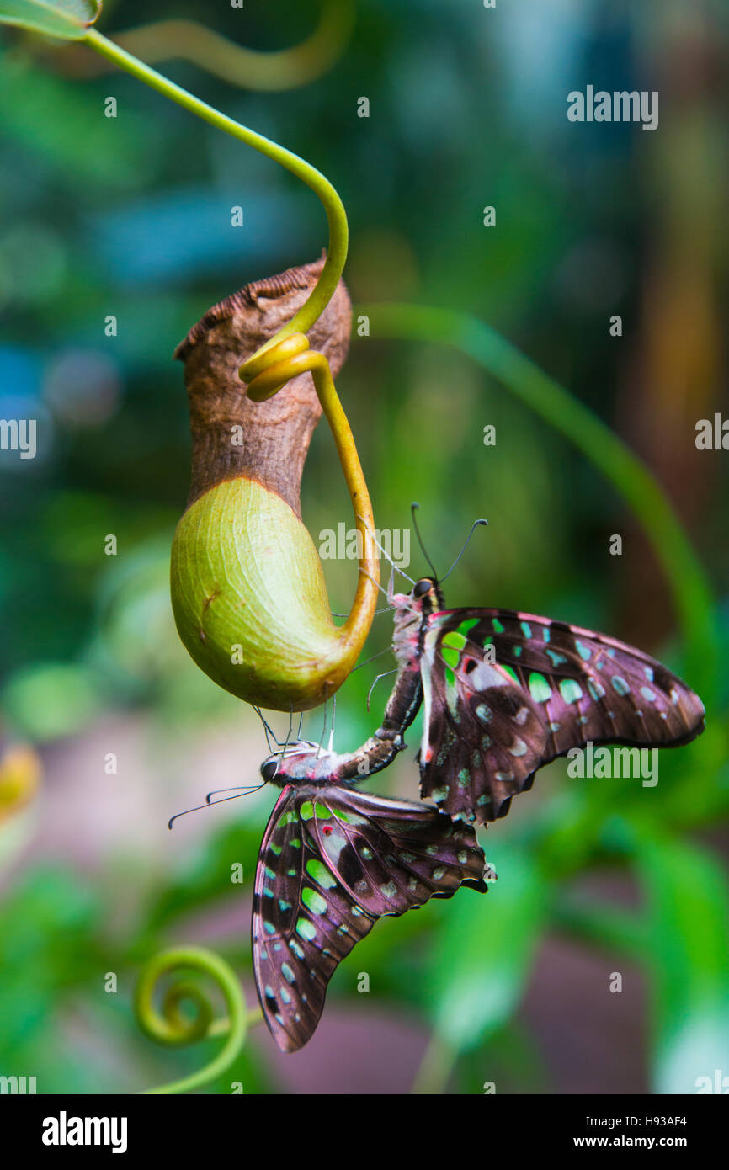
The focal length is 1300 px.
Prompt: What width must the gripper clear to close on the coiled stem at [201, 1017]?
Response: ~2.0 cm

